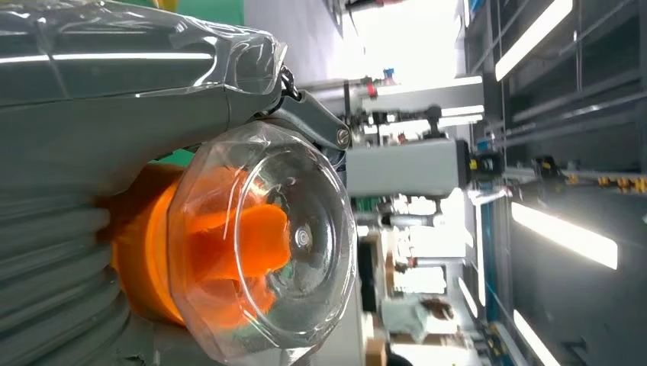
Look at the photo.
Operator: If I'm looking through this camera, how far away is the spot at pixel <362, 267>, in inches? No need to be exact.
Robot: 101
